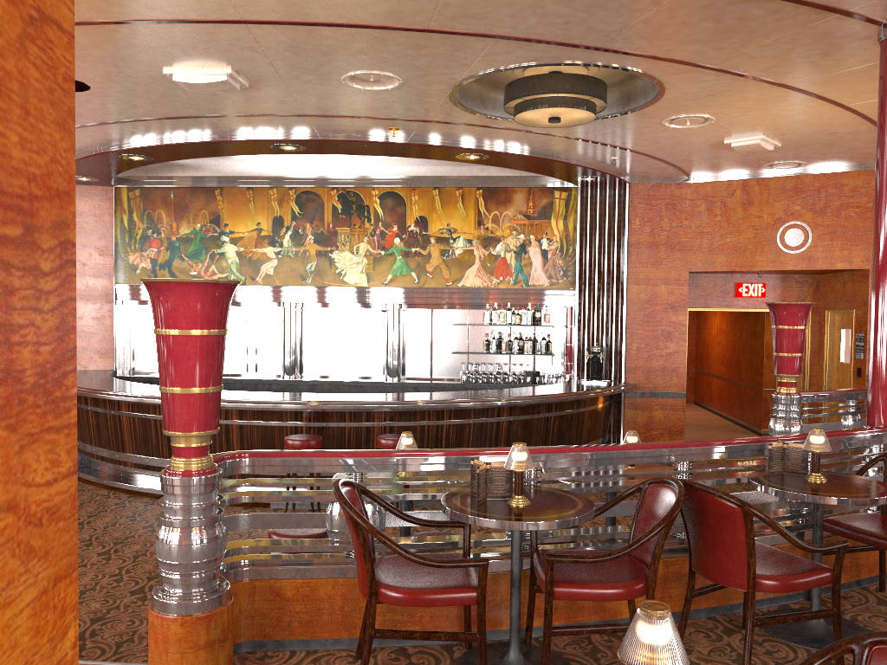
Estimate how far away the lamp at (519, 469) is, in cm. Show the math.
Opposite edges: (518, 442), (518, 507)
True size ≈ 27.0 cm
Apparent size = 507 - 442 = 65 px
Focal length ≈ 770 px
Depth = focal length · true size / apparent size = 770 · 27.0 / 65 = 319.8 cm
